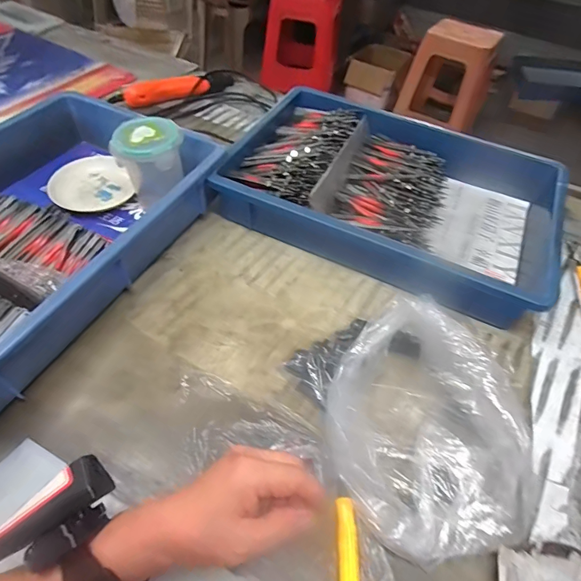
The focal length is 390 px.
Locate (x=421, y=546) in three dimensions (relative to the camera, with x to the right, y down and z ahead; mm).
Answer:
(101, 197, 300)

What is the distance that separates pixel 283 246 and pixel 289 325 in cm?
13.1

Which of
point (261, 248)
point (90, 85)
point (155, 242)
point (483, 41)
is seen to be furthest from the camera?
point (483, 41)

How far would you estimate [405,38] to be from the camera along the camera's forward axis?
234.9 centimetres

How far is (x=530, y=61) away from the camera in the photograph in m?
1.956

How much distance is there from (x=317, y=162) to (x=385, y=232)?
133 mm

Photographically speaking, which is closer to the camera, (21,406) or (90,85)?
(21,406)

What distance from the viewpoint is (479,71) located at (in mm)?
1632

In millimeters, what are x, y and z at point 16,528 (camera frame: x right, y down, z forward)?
(-166, 145, 237)

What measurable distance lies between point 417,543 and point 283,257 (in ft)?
1.117

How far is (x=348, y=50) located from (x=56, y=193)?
6.731 feet

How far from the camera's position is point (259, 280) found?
19.25 inches

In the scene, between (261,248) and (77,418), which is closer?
(77,418)

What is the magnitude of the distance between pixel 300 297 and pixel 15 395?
30.4 centimetres

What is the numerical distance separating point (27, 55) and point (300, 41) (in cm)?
132.1

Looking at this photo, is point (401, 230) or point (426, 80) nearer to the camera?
point (401, 230)

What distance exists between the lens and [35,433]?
1.152 ft

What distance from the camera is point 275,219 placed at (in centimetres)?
51.7

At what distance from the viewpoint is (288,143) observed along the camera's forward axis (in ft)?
1.834

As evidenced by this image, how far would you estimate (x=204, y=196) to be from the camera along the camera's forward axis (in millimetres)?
516

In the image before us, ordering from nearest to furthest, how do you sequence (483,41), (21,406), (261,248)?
(21,406) < (261,248) < (483,41)

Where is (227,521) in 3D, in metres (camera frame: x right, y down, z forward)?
(-0.039, 0.145, 0.244)

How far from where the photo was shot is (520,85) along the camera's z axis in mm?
1990
